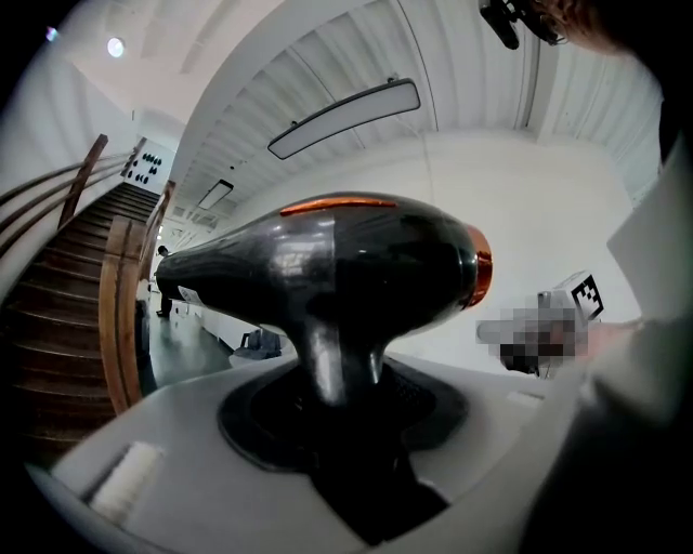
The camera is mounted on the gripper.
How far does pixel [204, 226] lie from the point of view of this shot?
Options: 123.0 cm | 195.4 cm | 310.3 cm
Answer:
310.3 cm
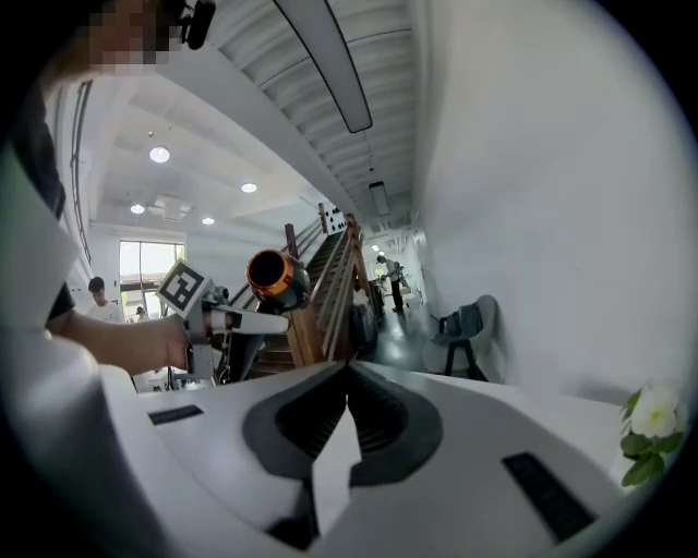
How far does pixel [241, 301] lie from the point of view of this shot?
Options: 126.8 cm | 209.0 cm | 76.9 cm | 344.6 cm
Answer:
209.0 cm
